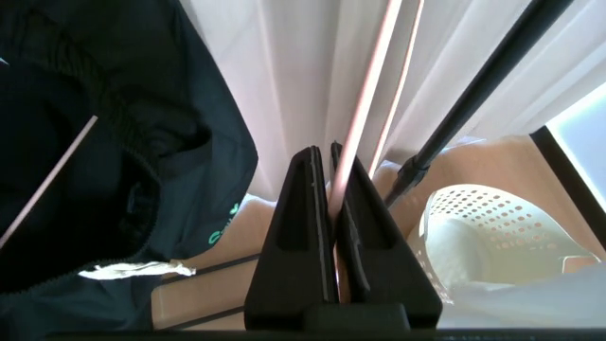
Question: how far between the surface at [452, 232] and the surface at [329, 73]
Answer: About 0.897 m

Question: Guess how far the surface at [295, 17] is from the lens.
Answer: About 0.522 m

Question: Camera-to-surface at [329, 73] range?
Answer: About 0.630 m

Question: For this image, determine the depth of the surface at [140, 112].
Answer: About 0.290 m

Question: Hey, which is nearer the camera, the surface at [536, 237] or the surface at [452, 232]?
Answer: The surface at [536, 237]

